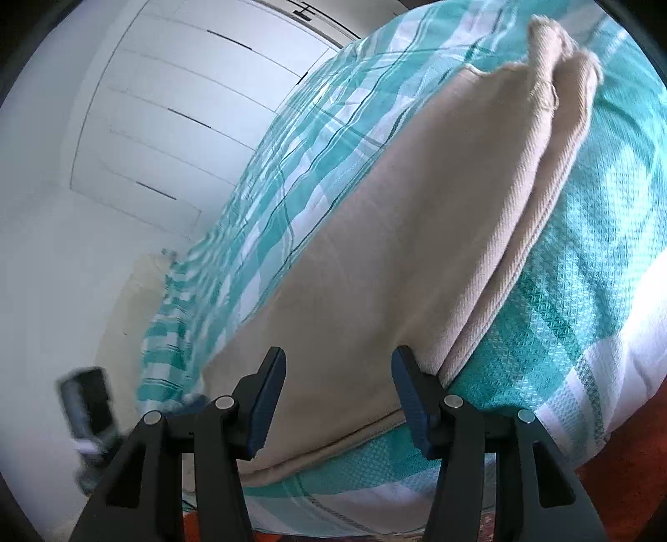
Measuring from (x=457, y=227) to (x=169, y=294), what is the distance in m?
1.543

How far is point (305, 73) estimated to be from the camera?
163.4 centimetres

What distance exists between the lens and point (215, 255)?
1071mm

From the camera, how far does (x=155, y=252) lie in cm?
198.4

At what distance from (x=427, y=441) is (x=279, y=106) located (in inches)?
95.32

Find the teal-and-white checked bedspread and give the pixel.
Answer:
(584, 292)

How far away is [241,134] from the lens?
74.27 inches

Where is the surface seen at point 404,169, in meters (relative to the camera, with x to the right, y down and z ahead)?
(0.046, -0.080, 0.158)

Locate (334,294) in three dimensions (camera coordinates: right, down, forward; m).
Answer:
(-0.001, 0.006, 0.189)

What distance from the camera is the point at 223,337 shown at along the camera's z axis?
504 mm

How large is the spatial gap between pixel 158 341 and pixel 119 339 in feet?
1.649

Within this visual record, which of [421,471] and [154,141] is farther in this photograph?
[154,141]

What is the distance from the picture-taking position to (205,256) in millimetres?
1377

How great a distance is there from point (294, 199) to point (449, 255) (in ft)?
1.116

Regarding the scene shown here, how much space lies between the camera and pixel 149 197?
196.7cm

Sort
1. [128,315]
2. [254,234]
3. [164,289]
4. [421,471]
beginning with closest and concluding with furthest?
[421,471] → [254,234] → [128,315] → [164,289]

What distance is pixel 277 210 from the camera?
1.514 ft

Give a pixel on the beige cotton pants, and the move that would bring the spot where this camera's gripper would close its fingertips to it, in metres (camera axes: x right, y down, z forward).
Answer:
(417,250), offset (0.047, -0.057, 0.015)

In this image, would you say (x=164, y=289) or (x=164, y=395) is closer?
(x=164, y=395)
